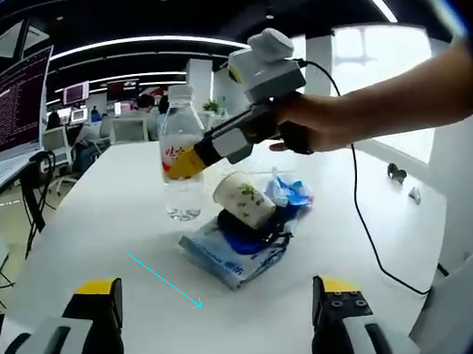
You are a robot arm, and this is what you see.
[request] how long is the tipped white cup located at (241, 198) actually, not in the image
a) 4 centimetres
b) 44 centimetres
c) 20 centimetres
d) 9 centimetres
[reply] d
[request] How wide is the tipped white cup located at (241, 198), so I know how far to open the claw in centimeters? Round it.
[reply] 5 centimetres.
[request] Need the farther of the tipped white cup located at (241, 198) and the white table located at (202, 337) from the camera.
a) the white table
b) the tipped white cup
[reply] b
